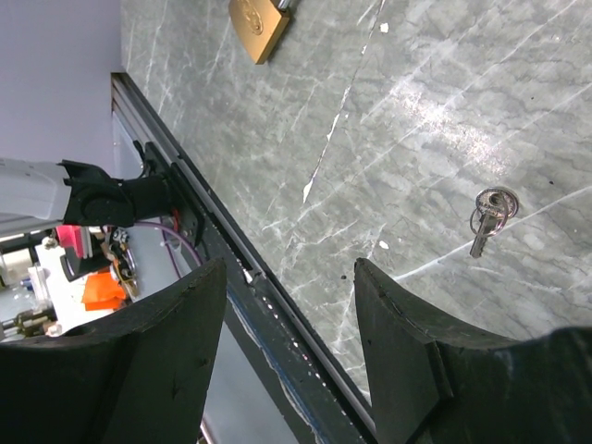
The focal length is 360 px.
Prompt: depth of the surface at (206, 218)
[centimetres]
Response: Approximately 48.6 cm.

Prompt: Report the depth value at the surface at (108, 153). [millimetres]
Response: Approximately 775 mm.

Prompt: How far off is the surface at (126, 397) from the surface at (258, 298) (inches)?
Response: Approximately 14.3 in.

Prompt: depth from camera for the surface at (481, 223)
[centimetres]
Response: Approximately 20.4 cm.

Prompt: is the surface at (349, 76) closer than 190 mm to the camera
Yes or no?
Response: No.

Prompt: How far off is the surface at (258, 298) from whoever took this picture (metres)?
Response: Approximately 0.425 m.

